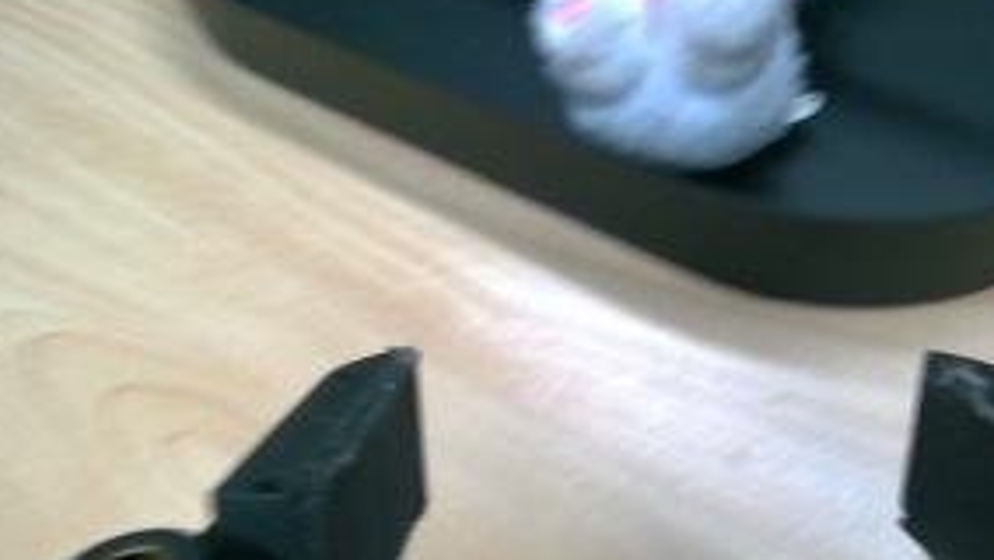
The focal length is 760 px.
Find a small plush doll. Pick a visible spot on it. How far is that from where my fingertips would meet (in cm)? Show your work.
Where the fingertips would meet: pixel (664, 418), depth: about 11.2 cm
Small plush doll: pixel (663, 29), depth: about 15.1 cm
Forward = object depth - fingertip depth = 15.1 - 11.2 = 3.9 cm
Right of the fingertips: about 0.3 cm
Down from the fingertips: about -7.5 cm
Total distance = sqrt(forward^2 + right^2 + down^2) = sqrt(3.9^2 + 0.3^2 + (-7.5)^2) = 8.5 cm
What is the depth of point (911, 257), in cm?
14.8
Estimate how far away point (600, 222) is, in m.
0.176
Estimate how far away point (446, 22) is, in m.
0.223
